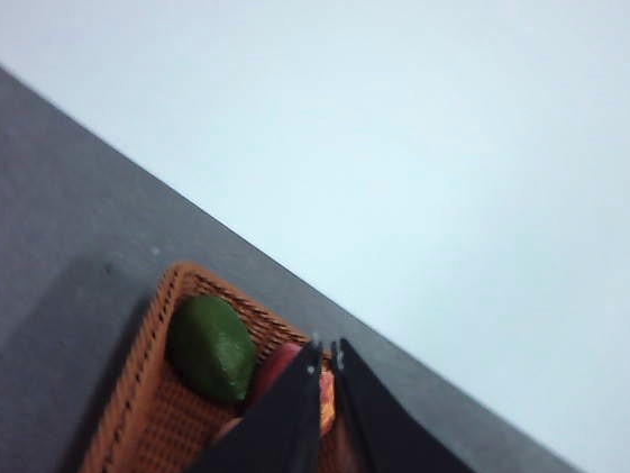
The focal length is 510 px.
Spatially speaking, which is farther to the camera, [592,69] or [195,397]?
[592,69]

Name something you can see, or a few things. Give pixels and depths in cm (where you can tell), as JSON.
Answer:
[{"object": "green fruit", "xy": [212, 347], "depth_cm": 36.8}, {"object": "basket", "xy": [138, 436]}]

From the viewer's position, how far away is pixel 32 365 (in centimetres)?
32.0

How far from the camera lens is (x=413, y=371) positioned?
31.88 inches

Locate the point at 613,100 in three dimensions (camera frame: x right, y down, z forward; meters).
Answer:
(0.420, -0.191, 0.707)

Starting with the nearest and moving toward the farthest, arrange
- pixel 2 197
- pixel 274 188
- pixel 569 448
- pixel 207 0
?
1. pixel 2 197
2. pixel 207 0
3. pixel 274 188
4. pixel 569 448

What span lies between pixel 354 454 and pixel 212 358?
0.972 ft

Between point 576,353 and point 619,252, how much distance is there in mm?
195

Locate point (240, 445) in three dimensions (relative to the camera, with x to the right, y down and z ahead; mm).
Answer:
(-12, 33, 81)

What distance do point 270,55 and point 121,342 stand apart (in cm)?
41.5

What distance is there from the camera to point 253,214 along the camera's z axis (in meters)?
0.74

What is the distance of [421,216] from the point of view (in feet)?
2.48

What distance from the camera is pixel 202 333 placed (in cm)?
37.2

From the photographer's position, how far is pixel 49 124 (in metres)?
0.62

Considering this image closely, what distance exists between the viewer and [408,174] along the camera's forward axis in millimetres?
730

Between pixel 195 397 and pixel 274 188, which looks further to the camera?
pixel 274 188

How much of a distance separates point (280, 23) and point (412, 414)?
0.53 meters

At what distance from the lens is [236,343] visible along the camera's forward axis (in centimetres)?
37.7
